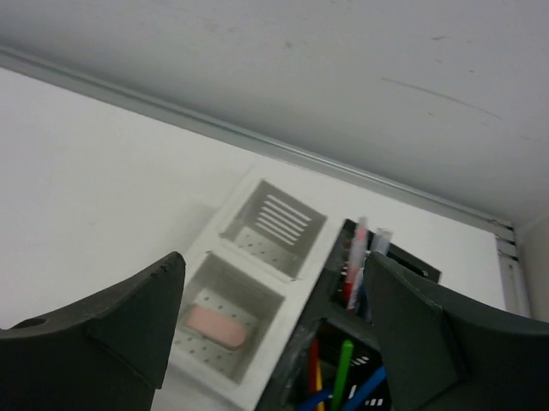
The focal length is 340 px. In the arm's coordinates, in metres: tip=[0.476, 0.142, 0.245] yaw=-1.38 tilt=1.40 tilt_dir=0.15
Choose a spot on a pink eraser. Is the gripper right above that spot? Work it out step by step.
Pink eraser: at (212, 324)
Spot straight below the gripper: (228, 341)
Gap right in the image ≈ -0.015 m
Gap up in the image ≈ 0.015 m
Image right, in the arm's axes = (cos(yaw), sin(yaw)) = (cos(-1.38), sin(-1.38)) = (0.190, -0.982)
Image up, in the arm's axes = (-sin(yaw), cos(yaw)) = (0.982, 0.190)
Move = gap right × image right + gap up × image up = -0.015 × (0.190, -0.982) + 0.015 × (0.982, 0.190) = (0.012, 0.018) m
Target = tip + move = (0.476, 0.142) + (0.012, 0.018) = (0.488, 0.160) m
Length of the move = √(0.012² + 0.018²) = 0.022 m
Lined up (within 0.02 m)? 0.022 ≥ 0.02, so no
